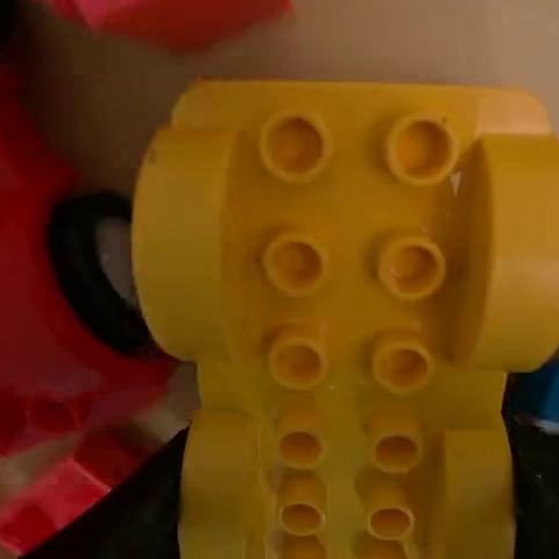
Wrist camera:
Should the hand be moved left or right to match up with the red block at [103, 460]?
A: left B: right
A

Estimate the vertical offset, in the tool frame, from the end-effector axis to the yellow block at [359, 250].
A: 5 cm down B: 5 cm up
B

